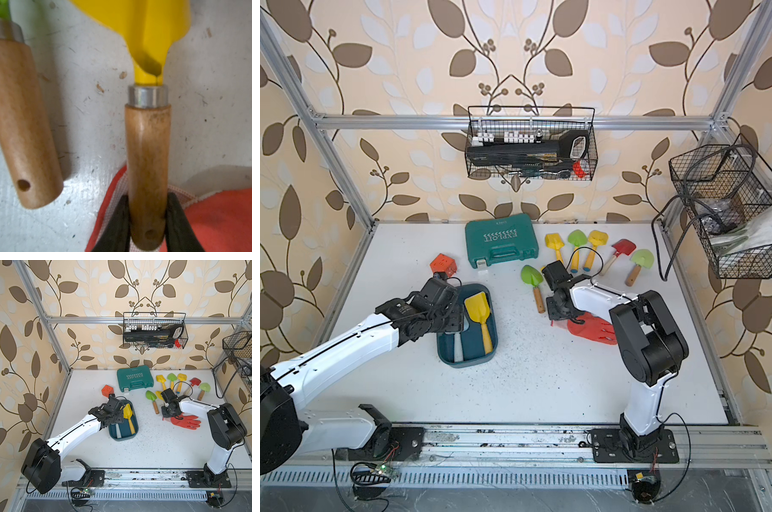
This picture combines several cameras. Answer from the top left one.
<question>Of the spot at (20, 244) and the wooden handle at (12, 122), which sits deeper in the scene?</question>
<answer>The spot at (20, 244)</answer>
<question>Please tell me the depth of the spot at (31, 170) as seen from the camera. Give it in centimeters. Round it.</question>
<answer>8 centimetres</answer>
<question>Give the 3D distance separating the spot at (216, 60) and the wooden handle at (12, 122). Give it in centimeters. Round it.</question>
<answer>12 centimetres</answer>
<question>distance camera the spot at (182, 72)
Give it in centimeters. Round it.</question>
<answer>9 centimetres</answer>
<question>Give me the direct distance from the spot at (104, 75) to the spot at (182, 72). Give it in centimeters. Round it.</question>
<answer>5 centimetres</answer>
<question>What's the depth of the spot at (216, 60) in this frame (centimeters)? Round it.</question>
<answer>8 centimetres</answer>
<question>From the camera, how far is the spot at (121, 216) (centimeters)? Round it.</question>
<answer>8 centimetres</answer>
<question>Depth of the spot at (31, 83) from the viewer (centimeters)? Round it.</question>
<answer>8 centimetres</answer>
